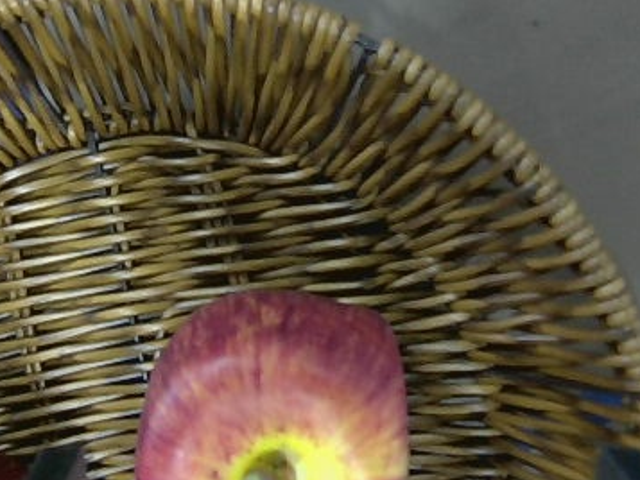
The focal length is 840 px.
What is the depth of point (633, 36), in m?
0.221
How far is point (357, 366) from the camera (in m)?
0.179
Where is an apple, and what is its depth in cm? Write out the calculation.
Pixel: (275, 412)
Endpoints: (137, 447), (405, 469)
Size in the image = sqrt((405 - 137)**2 + (469 - 447)**2) = 269 px
Physical size ~ 5.9 cm
Depth = focal length * physical size / size in the image = 840 * 5.9 / 269 = 18.4 cm
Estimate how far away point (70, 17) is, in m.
0.204
